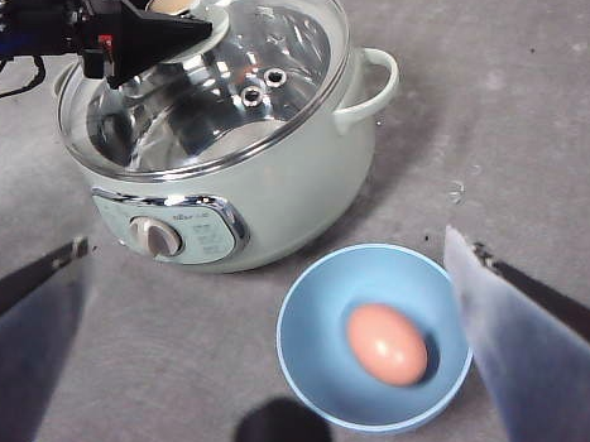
Gripper shoves the egg at (385,341) sideways, camera view: which way does it go, right or left?
right
Sweeping your eyes across from the left edge, would the egg at (385,341) be seen before or after the midpoint?
after
